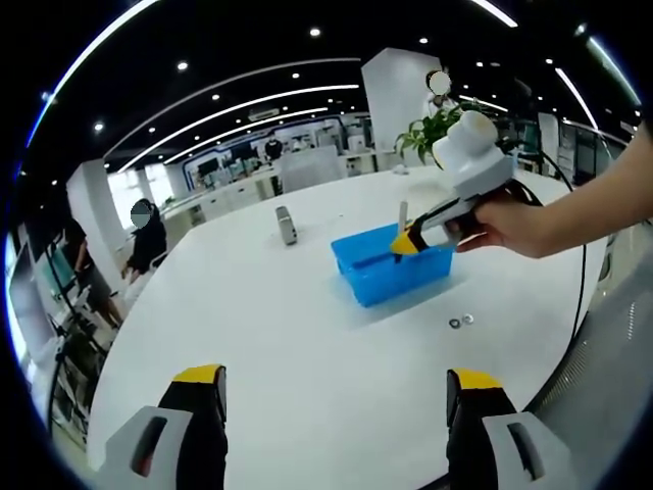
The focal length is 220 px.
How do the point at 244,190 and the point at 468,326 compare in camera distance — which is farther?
the point at 244,190

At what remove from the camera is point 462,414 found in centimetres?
6.2

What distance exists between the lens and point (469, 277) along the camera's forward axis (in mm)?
298

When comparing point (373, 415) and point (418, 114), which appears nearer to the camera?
point (373, 415)

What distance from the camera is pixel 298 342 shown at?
25.9cm

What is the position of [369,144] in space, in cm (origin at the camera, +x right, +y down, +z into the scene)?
(53.8, -211.5, 336.4)

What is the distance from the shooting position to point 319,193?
2.948ft

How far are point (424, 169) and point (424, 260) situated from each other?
3.285 feet

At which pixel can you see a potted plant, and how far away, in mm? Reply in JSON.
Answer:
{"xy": [435, 123], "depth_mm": 562}

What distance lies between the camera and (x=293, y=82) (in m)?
2.935

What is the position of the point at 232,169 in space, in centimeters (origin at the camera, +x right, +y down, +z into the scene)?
(-242.9, -214.8, 413.8)

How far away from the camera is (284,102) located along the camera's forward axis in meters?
3.802

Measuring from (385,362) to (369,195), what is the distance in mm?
643

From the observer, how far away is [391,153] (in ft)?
9.734

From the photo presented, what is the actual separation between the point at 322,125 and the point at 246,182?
11.037 ft

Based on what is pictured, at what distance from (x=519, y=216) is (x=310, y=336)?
274 millimetres

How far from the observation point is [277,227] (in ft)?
2.088

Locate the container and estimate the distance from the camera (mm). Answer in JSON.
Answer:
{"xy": [404, 281], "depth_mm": 288}

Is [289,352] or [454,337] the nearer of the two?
[454,337]
